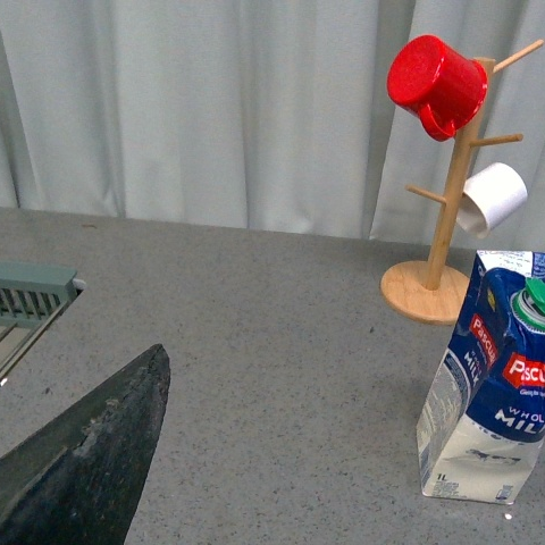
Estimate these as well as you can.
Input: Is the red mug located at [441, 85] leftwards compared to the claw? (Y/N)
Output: N
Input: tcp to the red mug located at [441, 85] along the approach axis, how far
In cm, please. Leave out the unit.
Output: 35.8
